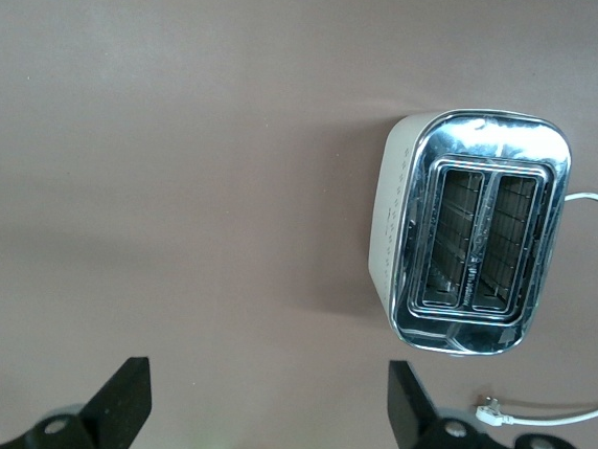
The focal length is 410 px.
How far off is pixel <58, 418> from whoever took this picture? Looks like 5 inches.
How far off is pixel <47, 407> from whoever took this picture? Looks like 26 inches.
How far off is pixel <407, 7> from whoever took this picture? Looks like 20 inches.
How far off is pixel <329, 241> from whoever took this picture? Looks like 23 inches.
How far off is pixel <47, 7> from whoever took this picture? Looks like 21 inches.
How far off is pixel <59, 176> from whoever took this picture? Looks like 23 inches.
